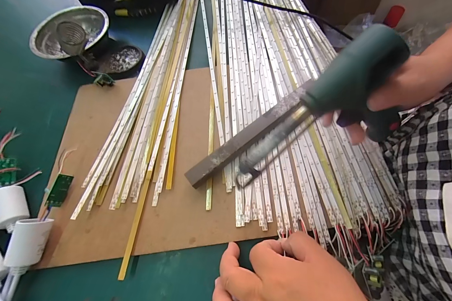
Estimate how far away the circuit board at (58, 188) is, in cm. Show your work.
Opposite edges: (64, 174), (52, 207)
Real size: about 4.3 cm
Size in the image = sqrt((64 - 52)^2 + (207 - 174)^2) = 35 px
Focal length: about 220 px
Depth = focal length * real size / size in the image = 220 * 4.3 / 35 = 27.0 cm
